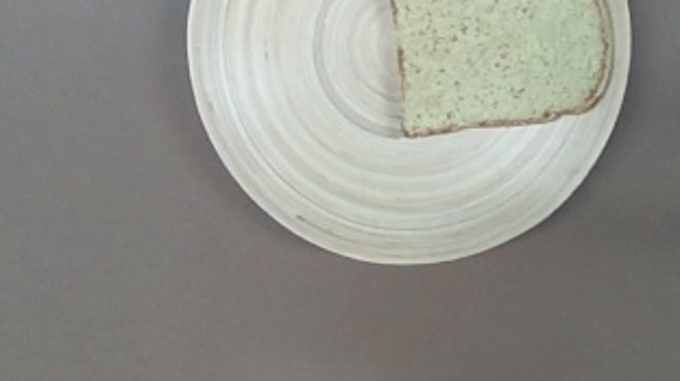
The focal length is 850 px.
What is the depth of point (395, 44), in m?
0.615
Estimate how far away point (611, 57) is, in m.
0.571
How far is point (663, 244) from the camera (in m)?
0.630
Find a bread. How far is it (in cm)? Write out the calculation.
Location: (502, 42)
Edge pixels: (399, 55), (608, 36)
Apparent size = √((608 − 399)² + (55 − 36)²) = 210 px
Physical size ≈ 14.1 cm
Distance from the camera = focal length × physical size ÷ apparent size = 850 × 14.1 ÷ 210 = 57.1 cm
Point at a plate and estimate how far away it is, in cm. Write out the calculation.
Location: (288, 31)
Edge pixels: (188, 43), (628, 43)
Apparent size = 628 − 188 = 440 px
Physical size ≈ 30.4 cm
Distance from the camera = focal length × physical size ÷ apparent size = 850 × 30.4 ÷ 440 = 58.7 cm
